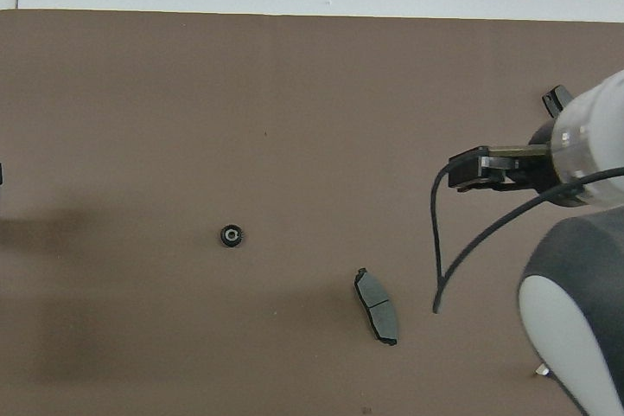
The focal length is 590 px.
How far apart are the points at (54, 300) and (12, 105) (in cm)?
30.6
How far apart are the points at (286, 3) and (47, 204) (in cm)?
48.6
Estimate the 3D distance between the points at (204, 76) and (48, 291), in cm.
40.1
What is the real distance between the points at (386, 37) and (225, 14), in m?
0.256
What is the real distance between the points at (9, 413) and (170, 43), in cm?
60.0
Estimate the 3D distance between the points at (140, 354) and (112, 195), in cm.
23.9
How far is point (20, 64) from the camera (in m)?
0.919
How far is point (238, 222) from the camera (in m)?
0.885
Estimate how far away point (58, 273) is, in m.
0.865
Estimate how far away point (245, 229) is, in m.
0.885
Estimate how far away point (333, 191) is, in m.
0.892
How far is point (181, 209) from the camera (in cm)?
88.8
